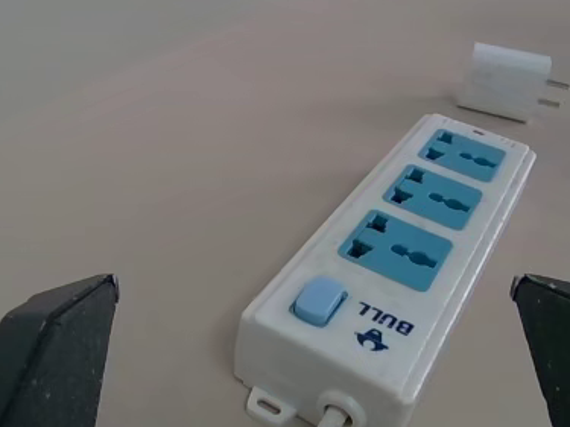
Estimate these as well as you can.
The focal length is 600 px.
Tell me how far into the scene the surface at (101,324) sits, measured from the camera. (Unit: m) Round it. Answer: approximately 0.09 m
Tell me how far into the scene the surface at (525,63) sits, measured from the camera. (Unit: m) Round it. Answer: approximately 0.36 m
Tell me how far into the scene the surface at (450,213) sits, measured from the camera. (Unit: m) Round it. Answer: approximately 0.23 m
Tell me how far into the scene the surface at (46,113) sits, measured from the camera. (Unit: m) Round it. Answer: approximately 0.30 m
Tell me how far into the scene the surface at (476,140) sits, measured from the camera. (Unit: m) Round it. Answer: approximately 0.28 m
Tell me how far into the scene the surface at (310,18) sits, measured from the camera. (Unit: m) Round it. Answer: approximately 0.46 m
